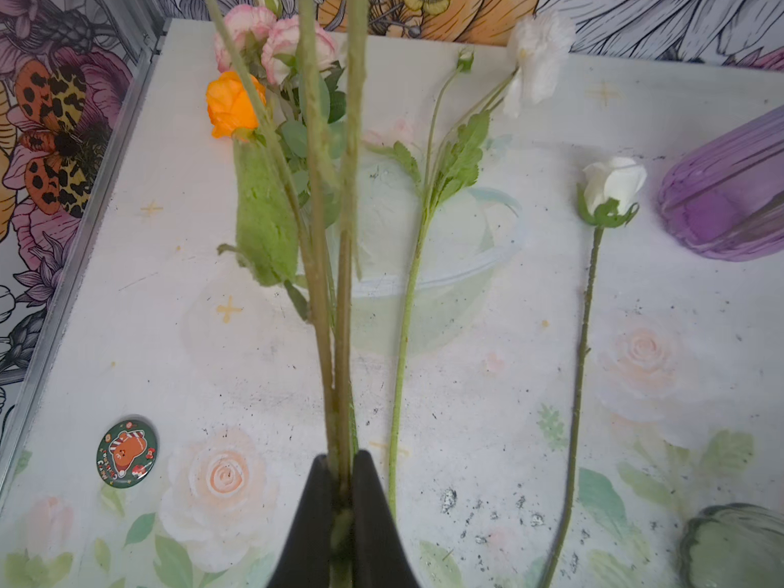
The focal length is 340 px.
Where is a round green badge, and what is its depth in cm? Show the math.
Location: (129, 444)
Edge pixels: (101, 440), (152, 466)
Span in pixels = √((152 - 101)² + (466 - 440)²) = 57 px
Real span ≈ 4.9 cm
Depth = focal length × real span / span in pixels = 340 × 4.9 / 57 = 29.2 cm
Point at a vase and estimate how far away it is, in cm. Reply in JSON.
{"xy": [735, 180], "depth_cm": 27.8}
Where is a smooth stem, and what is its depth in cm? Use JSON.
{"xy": [598, 229], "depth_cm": 33.9}
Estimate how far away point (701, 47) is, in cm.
40.3
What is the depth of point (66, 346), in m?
0.320
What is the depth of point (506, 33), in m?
0.422
